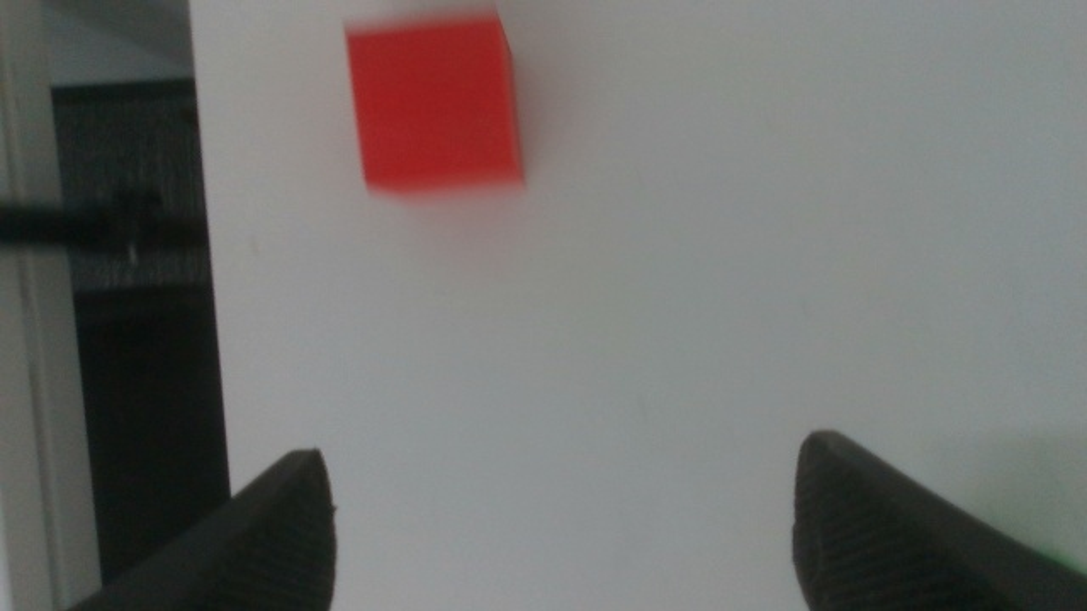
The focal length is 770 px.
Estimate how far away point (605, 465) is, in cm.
30.2
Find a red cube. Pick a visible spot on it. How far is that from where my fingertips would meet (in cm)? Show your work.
Where the fingertips would meet: pixel (575, 494), depth ~ 11.9 cm
Red cube: pixel (432, 67), depth ~ 24.1 cm
Forward = object depth - fingertip depth = 24.1 - 11.9 = 12.2 cm
Right of the fingertips ~ -4.1 cm
Down from the fingertips ~ -10.5 cm
Distance = sqrt(forward**2 + right**2 + down**2) = sqrt(12.2**2 + (-4.1)**2 + (-10.5)**2) = 16.6 cm
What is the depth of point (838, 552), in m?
0.103
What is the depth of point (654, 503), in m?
0.302
